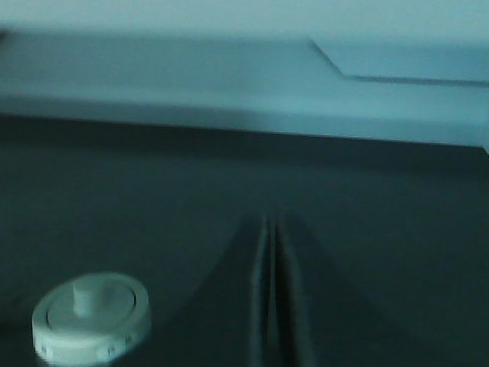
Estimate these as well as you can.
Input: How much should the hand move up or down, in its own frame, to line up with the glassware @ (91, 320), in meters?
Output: It's 0.182 m down.
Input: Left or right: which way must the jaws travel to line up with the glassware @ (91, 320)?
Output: left
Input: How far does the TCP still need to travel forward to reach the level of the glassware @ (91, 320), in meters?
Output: Still 0.173 m.
